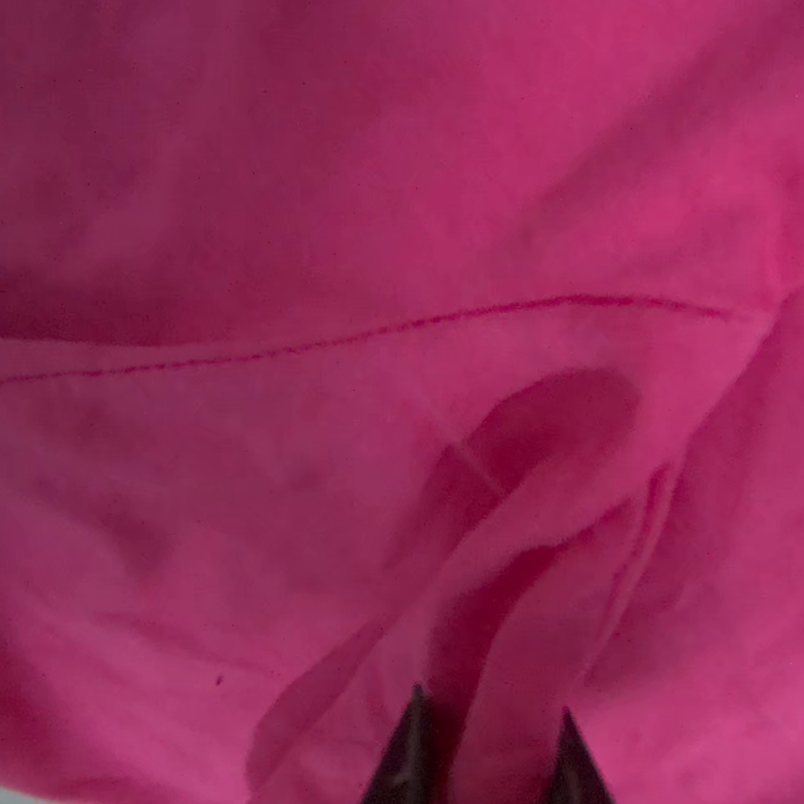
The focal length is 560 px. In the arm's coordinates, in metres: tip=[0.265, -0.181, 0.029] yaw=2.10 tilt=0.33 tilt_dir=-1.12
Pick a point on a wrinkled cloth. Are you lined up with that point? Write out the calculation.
Wrinkled cloth: at (667, 326)
Going straight down, the gripper lands at: (496, 682)
Gap right in the picture: about 0.021 m
Gap up in the picture: about 0.064 m
Picture right, in the arm's axes = (cos(yaw), sin(yaw)) = (cos(2.10), sin(2.10)) = (-0.505, 0.863)
Picture up, in the arm's axes = (-sin(yaw), cos(yaw)) = (-0.863, -0.505)
Move = gap right * picture right + gap up * picture up = 0.021 * (-0.505, 0.863) + 0.064 * (-0.863, -0.505) = (-0.066, -0.014) m
Goal = tip + move = (0.265, -0.181) + (-0.066, -0.014) = (0.199, -0.195) m
Length of the move = sqrt((-0.066)^2 + (-0.014)^2) = 0.067 m
Lined up (within 0.02 m)? 0.067 >= 0.02, so no
